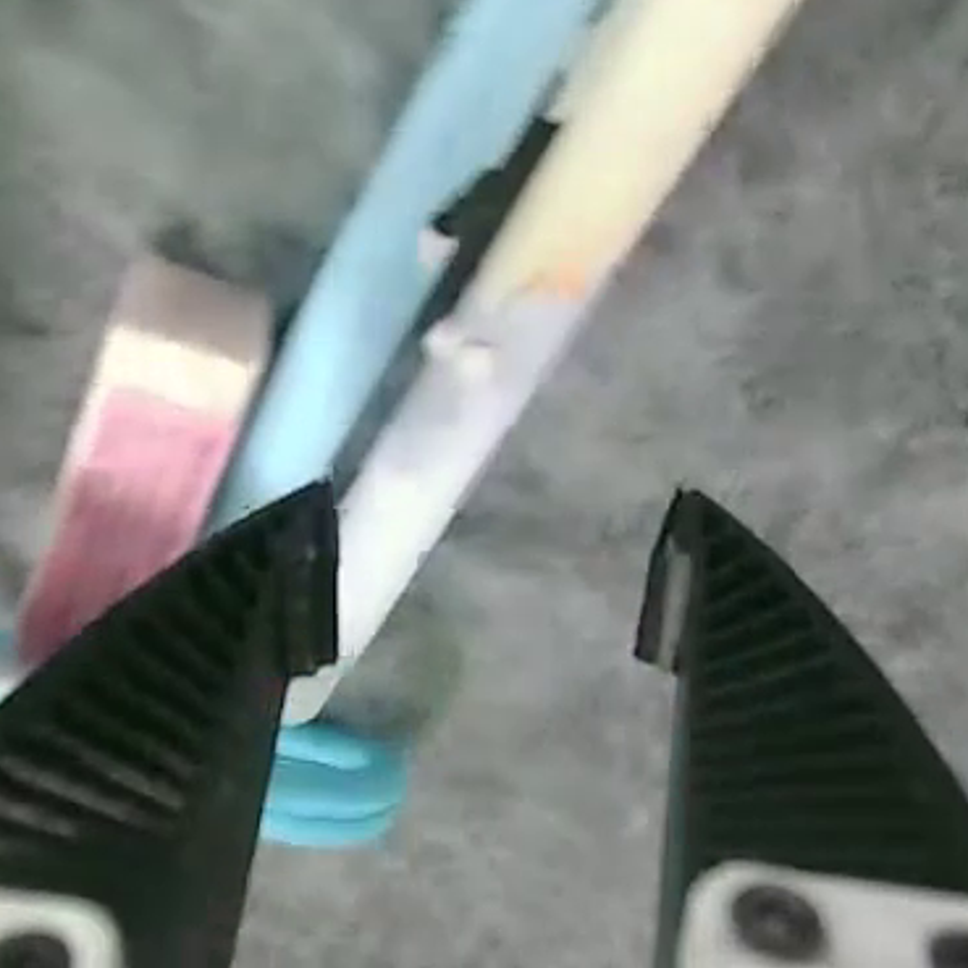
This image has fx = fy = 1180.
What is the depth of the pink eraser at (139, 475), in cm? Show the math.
Physical size: about 1.6 cm
Endpoints: (70, 451), (211, 501)
Size in pixels = sqrt((211 - 70)^2 + (501 - 451)^2) = 150 px
Distance from the camera = focal length * physical size / size in pixels = 1180 * 1.6 / 150 = 12.6 cm
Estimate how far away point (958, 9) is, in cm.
11.1
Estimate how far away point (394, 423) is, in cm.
13.2
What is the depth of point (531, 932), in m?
0.19
